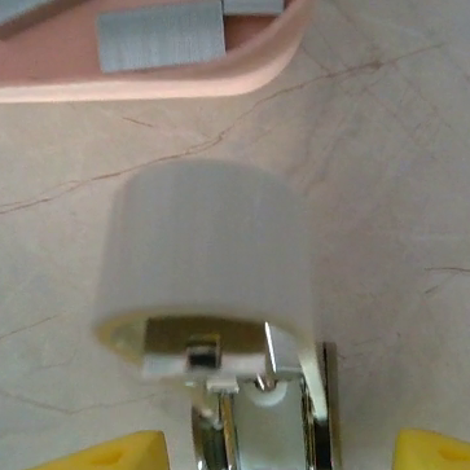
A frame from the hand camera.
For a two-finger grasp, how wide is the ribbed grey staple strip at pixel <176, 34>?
1.2 cm

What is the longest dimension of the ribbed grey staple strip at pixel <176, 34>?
2.6 cm

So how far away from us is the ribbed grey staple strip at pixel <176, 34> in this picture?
10.2 cm

